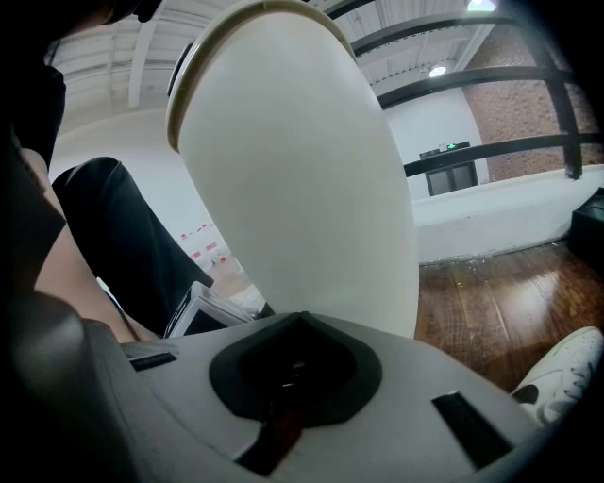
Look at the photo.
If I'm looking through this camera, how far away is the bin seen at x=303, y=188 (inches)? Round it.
3 in
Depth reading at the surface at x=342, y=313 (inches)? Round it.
4 in
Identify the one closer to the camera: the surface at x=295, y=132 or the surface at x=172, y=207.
the surface at x=295, y=132
